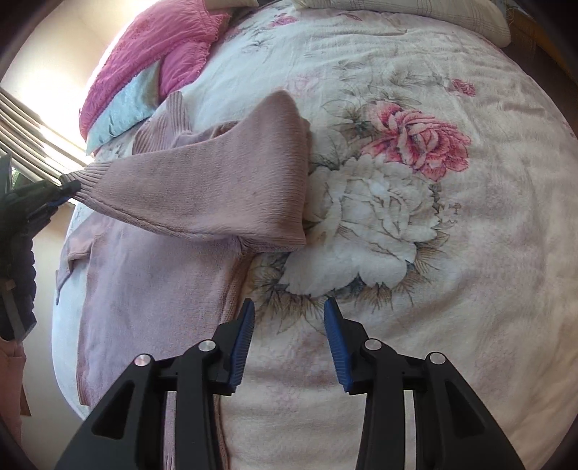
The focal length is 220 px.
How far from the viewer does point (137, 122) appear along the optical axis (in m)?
0.489

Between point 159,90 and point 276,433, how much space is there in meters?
0.768

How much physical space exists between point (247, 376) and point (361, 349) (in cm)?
14.0

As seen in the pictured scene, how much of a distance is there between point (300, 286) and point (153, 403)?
14.3 centimetres

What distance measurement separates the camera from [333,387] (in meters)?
0.150

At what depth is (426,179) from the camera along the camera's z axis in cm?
17.1

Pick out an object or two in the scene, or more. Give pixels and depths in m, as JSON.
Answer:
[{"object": "bedspread", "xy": [452, 253], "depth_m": 0.144}]

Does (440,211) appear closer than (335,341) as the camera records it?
No

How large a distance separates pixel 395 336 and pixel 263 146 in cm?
19.0

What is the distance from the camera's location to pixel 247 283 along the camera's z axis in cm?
20.3

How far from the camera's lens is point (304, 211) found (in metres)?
0.204

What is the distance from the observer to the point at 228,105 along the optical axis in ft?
0.949

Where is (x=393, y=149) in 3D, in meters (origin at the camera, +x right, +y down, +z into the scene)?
(0.104, -0.095, 0.189)

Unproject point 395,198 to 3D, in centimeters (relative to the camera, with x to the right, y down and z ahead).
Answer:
(9.3, -4.1, 17.5)

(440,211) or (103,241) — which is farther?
(103,241)

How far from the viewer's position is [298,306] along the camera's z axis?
0.180m

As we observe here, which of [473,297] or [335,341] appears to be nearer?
[335,341]

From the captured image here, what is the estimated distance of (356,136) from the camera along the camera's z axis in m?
0.204
